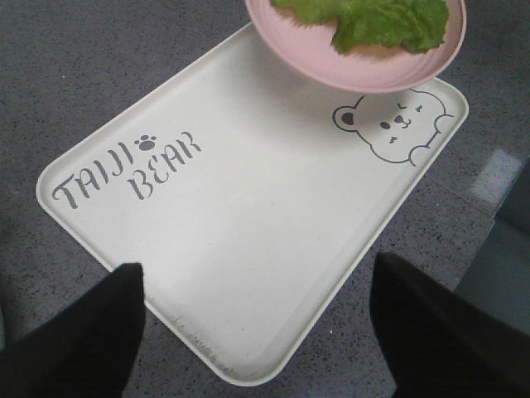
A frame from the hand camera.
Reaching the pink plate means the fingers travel 4 inches to the right, 1 inch up and 11 inches forward.
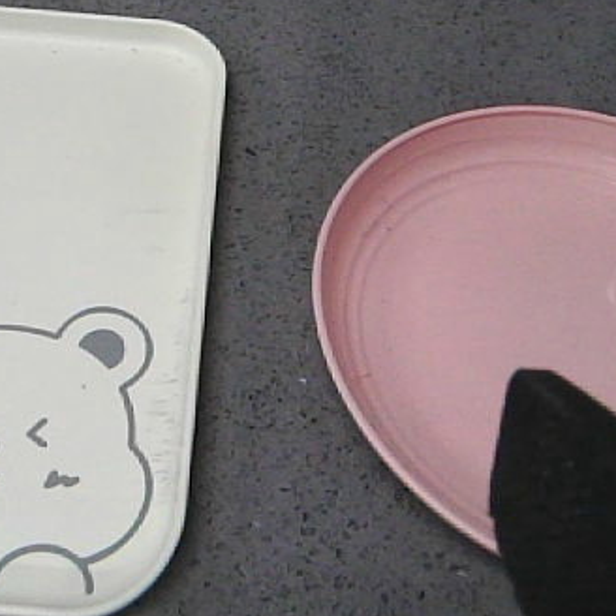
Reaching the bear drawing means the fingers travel 2 inches to the left, 5 inches down and 6 inches forward.
